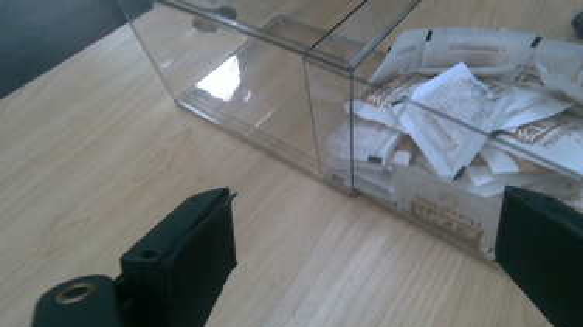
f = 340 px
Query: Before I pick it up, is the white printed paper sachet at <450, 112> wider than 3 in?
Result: No.
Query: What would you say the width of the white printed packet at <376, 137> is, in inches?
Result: 1.6 in.
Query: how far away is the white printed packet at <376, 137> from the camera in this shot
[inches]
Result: 8.0 in.
